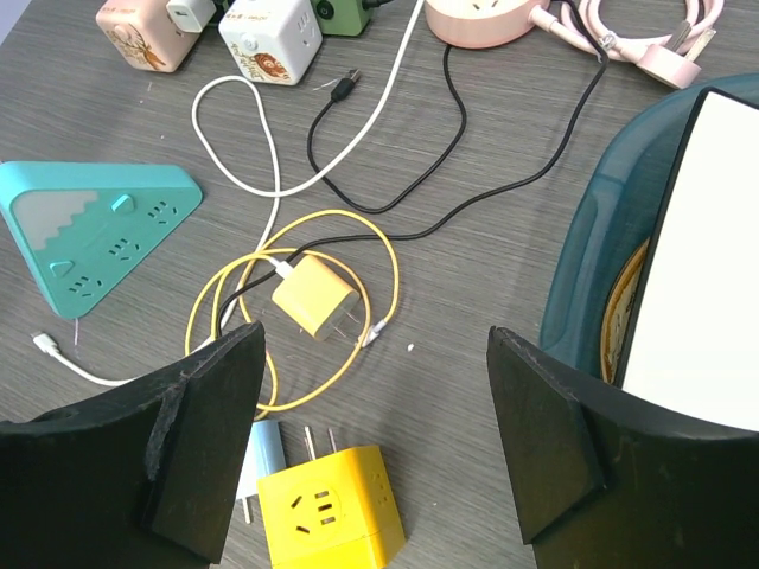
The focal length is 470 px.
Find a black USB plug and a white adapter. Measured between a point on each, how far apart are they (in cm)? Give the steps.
Black USB plug: at (346, 83), depth ~ 38.1 cm
White adapter: at (273, 36), depth ~ 35.1 cm
Gap across the image ~ 5.9 cm
Depth gap = 38.1 - 35.1 = 3.0 cm
Distance = sqrt(gap across the image**2 + depth gap**2) = sqrt(5.9**2 + 3.0**2) = 6.6 cm
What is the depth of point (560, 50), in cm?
35.3
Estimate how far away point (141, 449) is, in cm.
7.7
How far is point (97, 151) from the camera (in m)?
0.44
